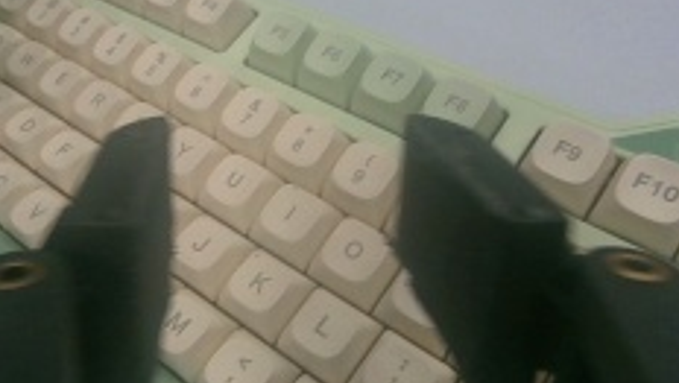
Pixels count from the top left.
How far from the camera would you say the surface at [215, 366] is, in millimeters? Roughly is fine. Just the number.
140
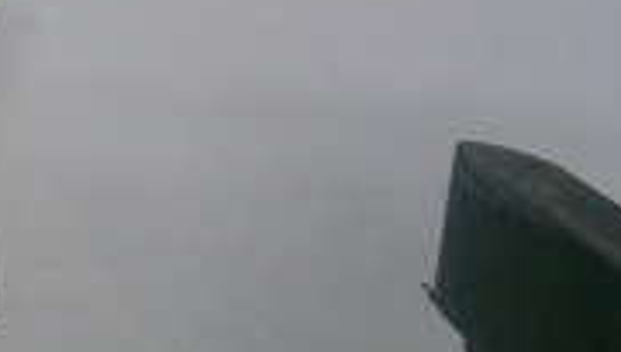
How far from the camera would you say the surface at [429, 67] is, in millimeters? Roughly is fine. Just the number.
194
